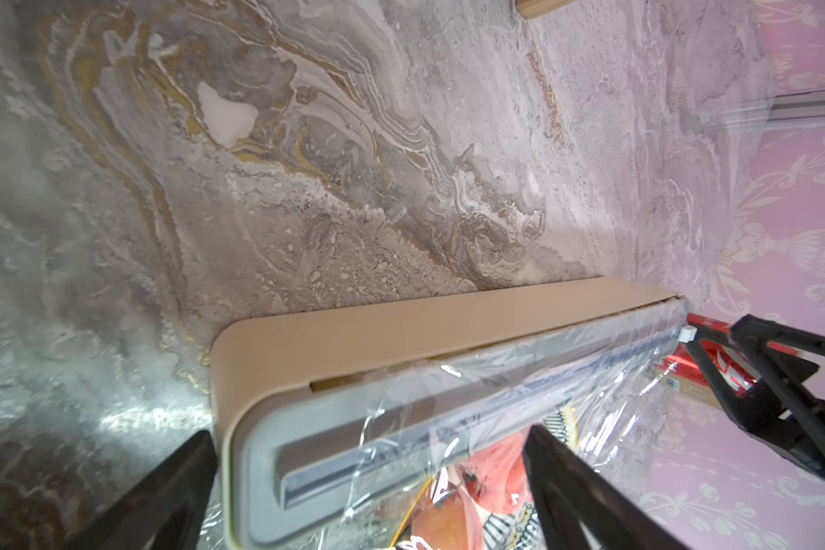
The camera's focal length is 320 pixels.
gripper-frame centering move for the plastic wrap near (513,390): right 3 in; down 1 in
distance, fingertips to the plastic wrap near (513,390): 3 in
